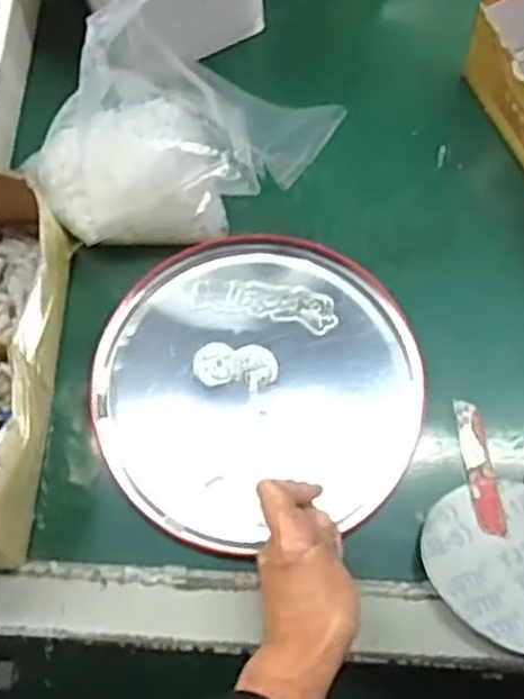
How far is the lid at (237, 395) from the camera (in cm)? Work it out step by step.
Opposite edges: (90, 395), (426, 395)
Physical span parallel to the image plane ≈ 25.3 cm
Span in the image = 426 − 90 = 336 px
Focal length ≈ 840 px
Depth = focal length × physical span / span in the image = 840 × 25.3 / 336 = 63.2 cm
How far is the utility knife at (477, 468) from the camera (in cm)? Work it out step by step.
Opposite edges: (462, 400), (495, 535)
Physical span parallel to the image plane ≈ 10.1 cm
Span in the image = √((495 − 462)² + (535 − 400)²) = 139 px
Depth = focal length × physical span / span in the image = 840 × 10.1 / 139 = 61.0 cm
